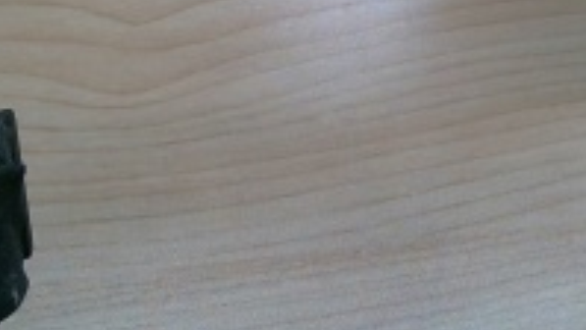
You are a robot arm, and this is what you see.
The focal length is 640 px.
### Estimate depth: pixel (x=166, y=251). Answer in cm. Leave out the unit.
12.5

### Report the point-to-point distance between pixel (x=1, y=137) and pixel (x=546, y=22). Answer in cm. Leave out the unit.
14.7

### Length of the straight line joining pixel (x=216, y=160) and pixel (x=142, y=228)? Answer in cm. Leave out the unit.
2.2

### Tell me the distance from the camera to pixel (x=216, y=160). Answer in cm. Leave out the unit.
13.9

### Quick one: depth of pixel (x=181, y=254)? Answer in cm. Leave out the unit.
12.5

### Give the depth of pixel (x=142, y=228) relative to the camera. Answer in cm. Leave out the unit.
12.7

### Which would the camera see as farther away: pixel (x=546, y=22) or pixel (x=1, y=137)?
pixel (x=546, y=22)

### How far does the camera sit from pixel (x=499, y=148)? Answer in cm. Leave out the unit.
14.7

